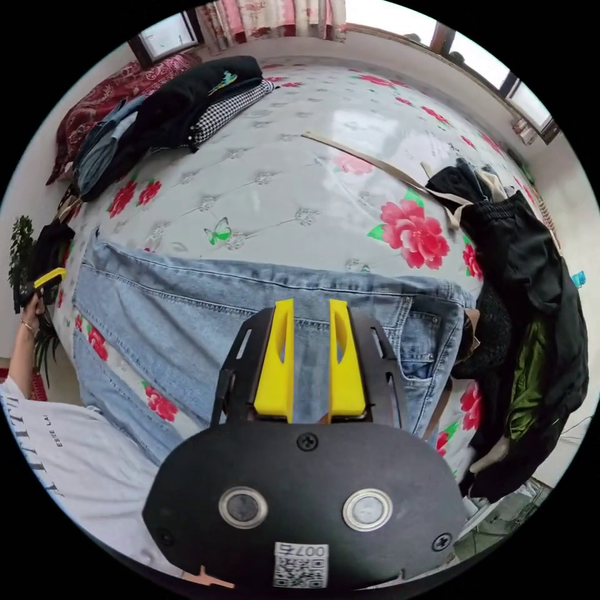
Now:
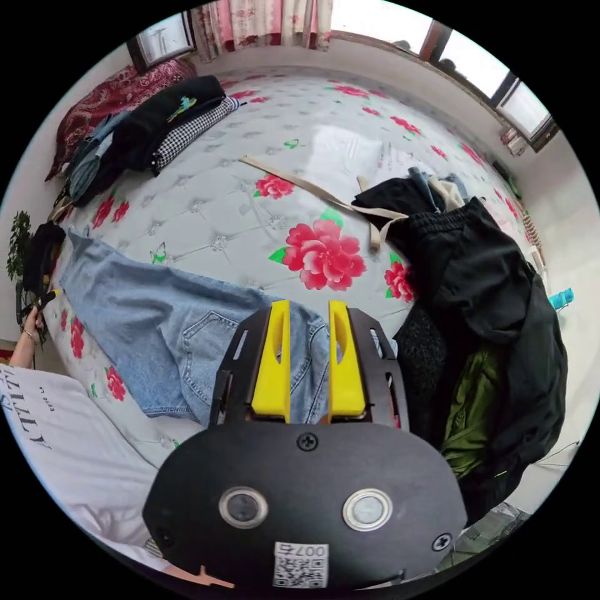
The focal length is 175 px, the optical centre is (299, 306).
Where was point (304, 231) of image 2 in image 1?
[394, 210]
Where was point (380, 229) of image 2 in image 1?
[453, 212]
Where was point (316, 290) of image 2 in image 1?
[416, 269]
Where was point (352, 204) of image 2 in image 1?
[427, 187]
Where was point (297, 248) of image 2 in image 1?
[392, 226]
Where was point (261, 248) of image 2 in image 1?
[358, 224]
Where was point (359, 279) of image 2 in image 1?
[446, 258]
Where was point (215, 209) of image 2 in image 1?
[292, 181]
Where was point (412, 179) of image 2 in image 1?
[461, 168]
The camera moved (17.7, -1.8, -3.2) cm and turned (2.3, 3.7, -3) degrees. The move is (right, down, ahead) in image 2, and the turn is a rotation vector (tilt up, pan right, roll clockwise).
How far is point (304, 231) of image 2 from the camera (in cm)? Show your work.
Match in image 1: (394, 210)
Lens distortion: too large to triangulate
Estimated depth ≈ 35.4 cm
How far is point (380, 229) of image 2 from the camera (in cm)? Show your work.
Match in image 1: (453, 212)
Lens distortion: too large to triangulate
Estimated depth ≈ 35.6 cm
